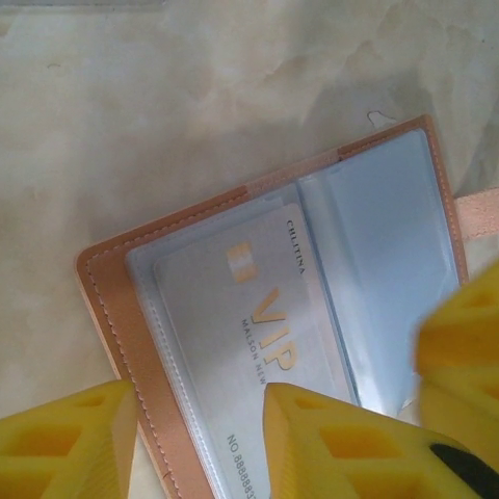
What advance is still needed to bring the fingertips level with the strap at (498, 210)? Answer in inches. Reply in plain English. The strap at (498, 210) lies ahead of the gripper tips, along the gripper axis, by 4.0 in.
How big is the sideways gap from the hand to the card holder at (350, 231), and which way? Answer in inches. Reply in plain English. Lining my fingers up with the card holder at (350, 231) takes a sideways move of 2.1 in right.
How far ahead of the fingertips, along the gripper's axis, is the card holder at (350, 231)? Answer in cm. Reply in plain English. Along where the gripper points, the separation between its tips and the card holder at (350, 231) is 6.4 cm.
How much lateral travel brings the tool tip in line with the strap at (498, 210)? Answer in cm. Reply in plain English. Centering the tool tip on the strap at (498, 210) calls for a sideways translation of 13.2 cm right.
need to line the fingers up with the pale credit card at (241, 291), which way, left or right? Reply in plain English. From the hand's current position, the pale credit card at (241, 291) is to the right.
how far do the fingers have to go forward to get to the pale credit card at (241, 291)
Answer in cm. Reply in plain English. The remaining forward travel before the fingers are even with the pale credit card at (241, 291) is 3.6 cm.
